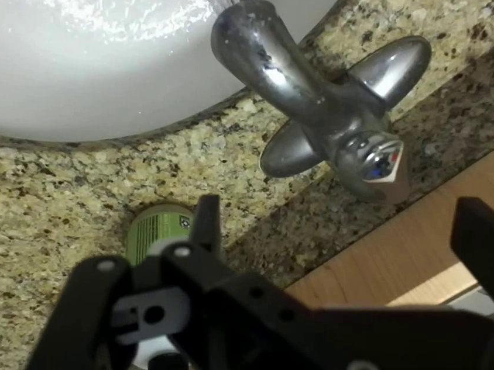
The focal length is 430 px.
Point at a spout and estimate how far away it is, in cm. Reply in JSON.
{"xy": [254, 47], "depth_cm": 22.2}
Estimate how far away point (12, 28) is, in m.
0.363
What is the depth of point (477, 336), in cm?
8.8
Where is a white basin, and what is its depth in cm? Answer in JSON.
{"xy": [46, 40], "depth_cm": 37.9}
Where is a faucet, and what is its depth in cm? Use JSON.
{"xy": [335, 129], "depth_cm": 27.9}
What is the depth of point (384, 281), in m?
0.292
